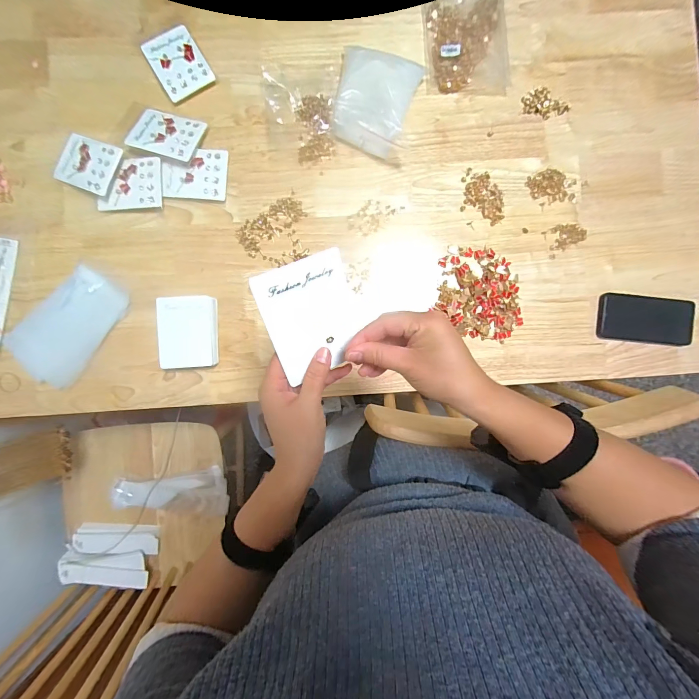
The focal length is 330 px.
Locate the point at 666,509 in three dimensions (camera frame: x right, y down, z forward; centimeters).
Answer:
(24.4, 12.3, 26.0)

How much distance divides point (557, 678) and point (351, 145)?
25.19 inches

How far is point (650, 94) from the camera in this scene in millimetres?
580

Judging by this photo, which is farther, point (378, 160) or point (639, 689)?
point (378, 160)

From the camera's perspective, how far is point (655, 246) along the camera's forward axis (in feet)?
1.874

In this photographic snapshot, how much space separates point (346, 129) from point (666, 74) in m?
0.553

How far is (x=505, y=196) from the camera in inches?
22.13

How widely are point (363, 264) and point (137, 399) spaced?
17.02 inches

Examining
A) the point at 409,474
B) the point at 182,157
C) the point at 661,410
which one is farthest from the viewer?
the point at 182,157

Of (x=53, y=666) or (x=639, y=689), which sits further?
(x=53, y=666)

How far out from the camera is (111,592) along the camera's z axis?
0.773 metres

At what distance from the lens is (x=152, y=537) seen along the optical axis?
2.696ft

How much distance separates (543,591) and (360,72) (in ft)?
2.160

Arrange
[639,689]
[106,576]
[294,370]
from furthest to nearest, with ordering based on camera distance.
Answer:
[106,576] > [294,370] > [639,689]

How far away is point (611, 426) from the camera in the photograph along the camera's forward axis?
1.463 ft

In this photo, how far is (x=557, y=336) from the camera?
0.564m

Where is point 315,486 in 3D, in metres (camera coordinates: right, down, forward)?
(-0.043, 0.173, 0.421)

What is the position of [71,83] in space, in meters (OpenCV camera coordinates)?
(-0.482, -0.461, 0.576)

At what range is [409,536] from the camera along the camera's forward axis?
0.813 feet

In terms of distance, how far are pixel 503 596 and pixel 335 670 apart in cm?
10.1

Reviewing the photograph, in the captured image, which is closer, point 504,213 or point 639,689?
point 639,689

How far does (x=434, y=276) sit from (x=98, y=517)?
3.252 feet

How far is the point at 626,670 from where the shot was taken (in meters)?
0.151
